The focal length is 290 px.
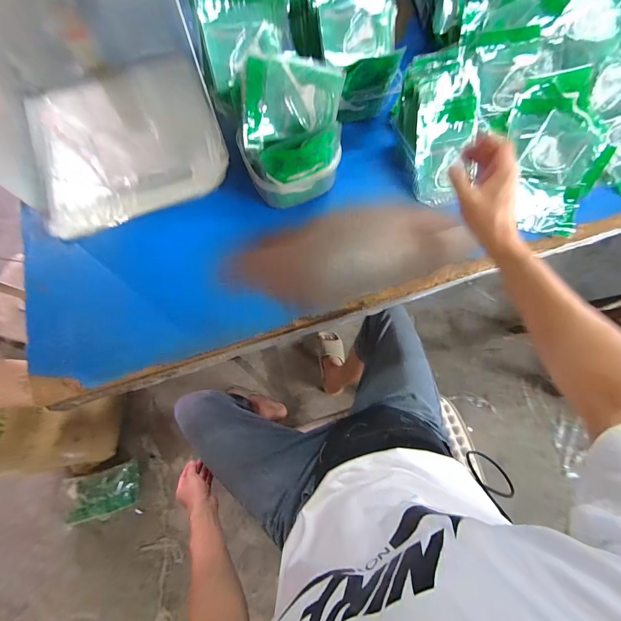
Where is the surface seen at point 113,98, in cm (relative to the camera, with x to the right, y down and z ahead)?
(-42.4, -45.6, 63.1)

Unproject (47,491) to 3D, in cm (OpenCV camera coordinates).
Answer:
(-103.9, 71.5, 116.2)

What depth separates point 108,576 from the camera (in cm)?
109.5

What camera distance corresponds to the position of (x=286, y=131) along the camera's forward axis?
0.445m

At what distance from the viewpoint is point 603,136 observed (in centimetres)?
51.9

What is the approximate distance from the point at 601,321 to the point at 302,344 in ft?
3.103

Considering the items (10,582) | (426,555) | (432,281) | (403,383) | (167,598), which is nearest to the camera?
(426,555)

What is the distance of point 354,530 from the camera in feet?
1.234

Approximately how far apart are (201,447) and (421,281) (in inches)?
23.47

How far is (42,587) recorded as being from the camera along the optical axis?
115.3cm

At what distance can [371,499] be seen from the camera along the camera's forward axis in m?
0.405

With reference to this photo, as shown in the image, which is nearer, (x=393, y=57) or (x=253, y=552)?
(x=393, y=57)

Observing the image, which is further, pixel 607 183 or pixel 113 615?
pixel 113 615

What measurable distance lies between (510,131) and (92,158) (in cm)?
88.4

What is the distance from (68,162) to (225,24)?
42.0 centimetres

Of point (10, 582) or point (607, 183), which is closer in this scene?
point (607, 183)

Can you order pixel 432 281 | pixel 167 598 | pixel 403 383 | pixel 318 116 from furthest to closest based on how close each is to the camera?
pixel 167 598, pixel 403 383, pixel 432 281, pixel 318 116

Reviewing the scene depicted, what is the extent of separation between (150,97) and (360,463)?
876 mm

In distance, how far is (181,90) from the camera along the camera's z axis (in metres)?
0.688

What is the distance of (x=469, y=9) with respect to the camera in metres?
0.531

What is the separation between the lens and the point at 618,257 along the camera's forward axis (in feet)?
4.099

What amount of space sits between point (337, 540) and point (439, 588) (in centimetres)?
19.1

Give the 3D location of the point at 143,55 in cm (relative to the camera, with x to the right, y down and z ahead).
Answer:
(-34.7, -52.9, 61.0)
